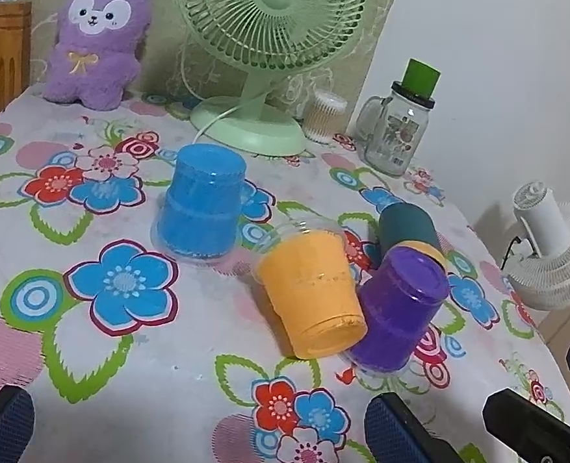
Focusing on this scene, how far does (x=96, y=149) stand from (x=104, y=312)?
0.249 m

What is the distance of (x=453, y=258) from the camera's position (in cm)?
49.3

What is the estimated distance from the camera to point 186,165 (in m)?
0.285

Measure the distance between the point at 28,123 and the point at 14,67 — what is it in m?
0.161

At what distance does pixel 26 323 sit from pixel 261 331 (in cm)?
16.8

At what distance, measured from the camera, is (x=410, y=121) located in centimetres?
59.0

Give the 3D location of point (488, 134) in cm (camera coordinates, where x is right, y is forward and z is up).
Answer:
(46.4, 79.7, 22.2)

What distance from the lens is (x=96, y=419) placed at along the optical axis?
188mm

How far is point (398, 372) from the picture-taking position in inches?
11.94

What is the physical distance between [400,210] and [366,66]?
1.206 ft

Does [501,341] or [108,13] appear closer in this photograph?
[501,341]

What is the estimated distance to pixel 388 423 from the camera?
101mm

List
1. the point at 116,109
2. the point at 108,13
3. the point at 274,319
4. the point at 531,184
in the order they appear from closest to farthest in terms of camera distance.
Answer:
the point at 274,319, the point at 108,13, the point at 116,109, the point at 531,184

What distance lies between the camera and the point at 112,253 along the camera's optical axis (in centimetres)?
29.7

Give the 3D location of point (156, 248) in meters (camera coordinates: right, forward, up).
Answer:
(-0.106, 0.320, -0.013)

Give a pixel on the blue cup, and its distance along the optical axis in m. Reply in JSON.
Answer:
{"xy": [201, 201], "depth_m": 0.293}

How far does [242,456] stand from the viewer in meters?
0.204
